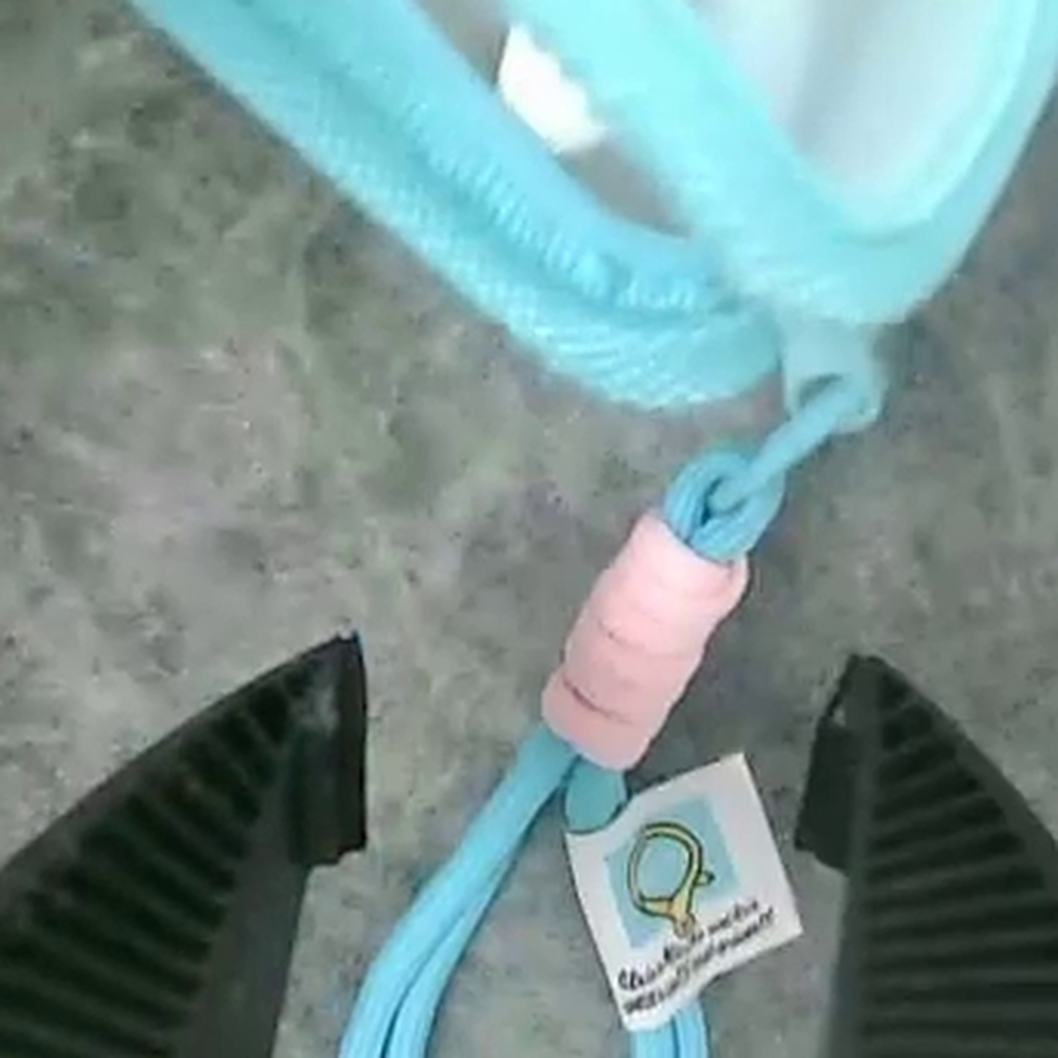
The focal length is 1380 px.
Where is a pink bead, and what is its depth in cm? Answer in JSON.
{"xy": [647, 625], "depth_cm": 16.3}
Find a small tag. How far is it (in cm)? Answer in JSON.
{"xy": [681, 890], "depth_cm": 19.4}
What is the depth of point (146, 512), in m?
0.182
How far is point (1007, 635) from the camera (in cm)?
19.9
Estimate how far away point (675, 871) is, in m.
0.193
